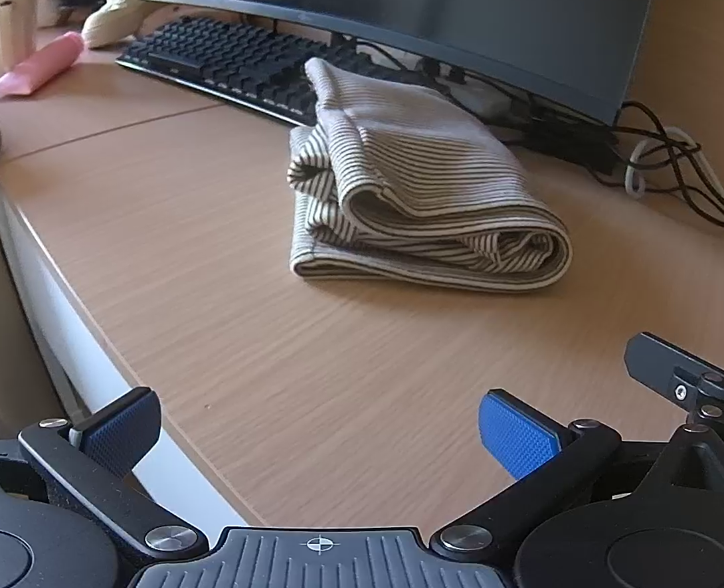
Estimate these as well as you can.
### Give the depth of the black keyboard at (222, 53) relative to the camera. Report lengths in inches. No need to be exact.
22 in.

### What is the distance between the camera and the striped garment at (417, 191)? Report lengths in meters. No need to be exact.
0.28 m.

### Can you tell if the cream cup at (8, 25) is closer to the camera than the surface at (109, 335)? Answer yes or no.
No.

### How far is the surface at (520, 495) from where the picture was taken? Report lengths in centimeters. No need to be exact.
7 cm.

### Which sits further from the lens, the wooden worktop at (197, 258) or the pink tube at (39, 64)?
The pink tube.

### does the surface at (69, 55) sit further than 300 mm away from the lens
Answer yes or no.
Yes.

